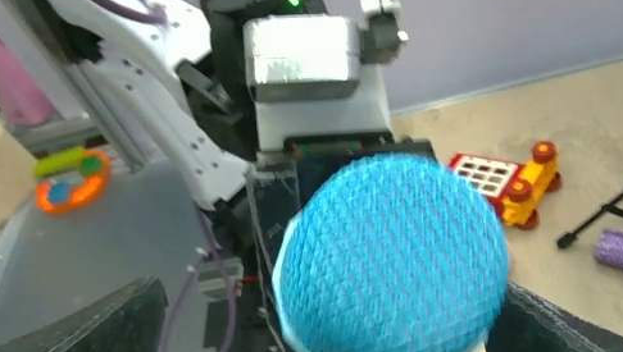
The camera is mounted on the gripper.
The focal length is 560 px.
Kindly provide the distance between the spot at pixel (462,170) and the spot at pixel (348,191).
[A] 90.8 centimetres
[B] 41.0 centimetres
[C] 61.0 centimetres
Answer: C
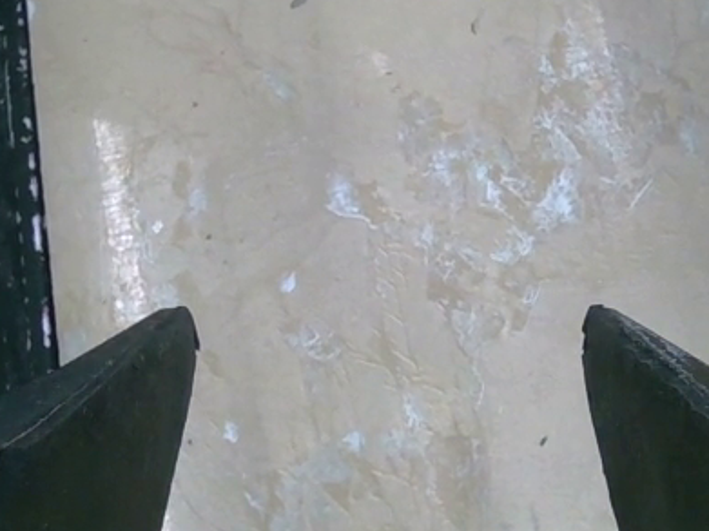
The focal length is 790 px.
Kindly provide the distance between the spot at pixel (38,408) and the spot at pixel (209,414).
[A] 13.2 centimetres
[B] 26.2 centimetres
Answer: B
